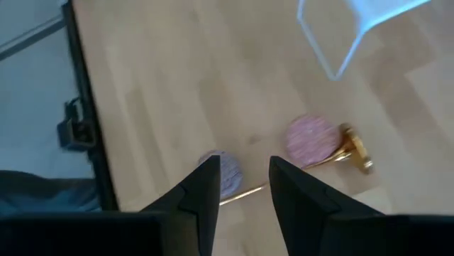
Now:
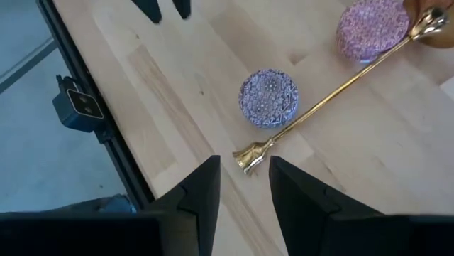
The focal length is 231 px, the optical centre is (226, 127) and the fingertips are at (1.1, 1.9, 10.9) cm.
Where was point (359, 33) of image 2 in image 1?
[297, 143]
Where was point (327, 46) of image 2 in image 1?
[279, 137]
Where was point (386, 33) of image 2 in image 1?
[316, 150]
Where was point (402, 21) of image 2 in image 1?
[330, 145]
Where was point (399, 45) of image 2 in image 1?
[323, 161]
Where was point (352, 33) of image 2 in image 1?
[292, 141]
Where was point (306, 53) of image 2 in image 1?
[262, 138]
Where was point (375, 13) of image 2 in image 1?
[313, 131]
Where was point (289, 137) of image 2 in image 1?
[231, 204]
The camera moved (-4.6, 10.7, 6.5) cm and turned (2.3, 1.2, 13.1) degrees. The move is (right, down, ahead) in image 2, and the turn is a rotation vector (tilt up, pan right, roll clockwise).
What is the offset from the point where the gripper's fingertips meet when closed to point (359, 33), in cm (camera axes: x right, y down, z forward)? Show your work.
In image 1: (297, 143)
Lens distortion: small
Without the rotation = (297, 143) rotated by (-2.3, -1.2, -13.1) degrees = (295, 136)
Disparity in y = 136 - 33 = 103 px
Pixels from centre = 136 - 127 = 9 px
Depth = (focal length · move down - pixels from centre · move ahead) / disparity = (231 · 10.7 - 9 · 6.5) / 103 = (2471.7 - 58.5) / 103 = 2413.2 / 103 = 23.4 cm
Right of the camera ≈ 13.7 cm
Down from the camera ≈ -9.5 cm
Offset = (right, down, depth) - fingertips = (13.7, -9.5, 23.4) - (1.1, 1.9, 10.9) = (12.6, -11.4, 12.5) cm
Between the fingers? no
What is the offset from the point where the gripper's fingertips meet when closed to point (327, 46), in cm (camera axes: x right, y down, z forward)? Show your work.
In image 1: (279, 137)
Lens distortion: small
Without the rotation = (279, 137) rotated by (-2.3, -1.2, -13.1) degrees = (276, 134)
Disparity in y = 134 - 46 = 88 px
Pixels from centre = 134 - 127 = 7 px
Depth = (focal length · move down - pixels from centre · move ahead) / disparity = (231 · 10.7 - 7 · 6.5) / 88 = (2471.7 - 45.5) / 88 = 2426.2 / 88 = 27.6 cm
Right of the camera ≈ 12.2 cm
Down from the camera ≈ -9.6 cm
Offset = (right, down, depth) - fingertips = (12.2, -9.6, 27.6) - (1.1, 1.9, 10.9) = (11.1, -11.5, 16.7) cm
Between the fingers? no
